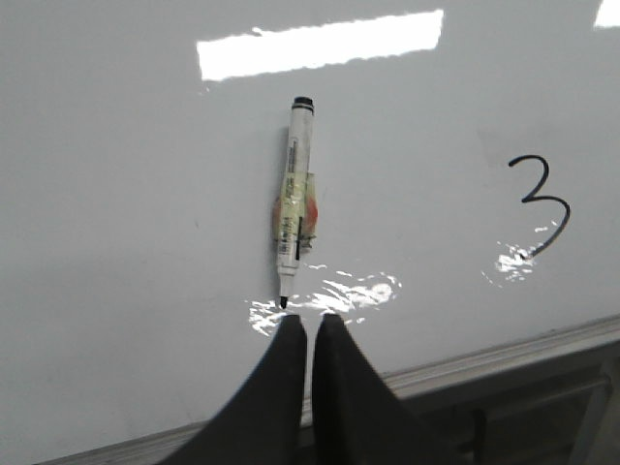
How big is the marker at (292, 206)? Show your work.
Actual size ≈ 13.5 cm
Opposite edges: (284, 307), (301, 97)
Size in the image = √((301 - 284)² + (307 - 97)²) = 211 px
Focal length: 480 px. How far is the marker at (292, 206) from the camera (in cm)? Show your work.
Distance = focal length · actual size / size in the image = 480 · 13.5 / 211 = 30.7 cm
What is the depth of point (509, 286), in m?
0.35
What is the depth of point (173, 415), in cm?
29.6
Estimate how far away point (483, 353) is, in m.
0.34
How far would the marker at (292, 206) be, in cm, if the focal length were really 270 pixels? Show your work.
Distance = focal length · actual size / size in the image = 270 · 13.5 / 211 = 17.3 cm
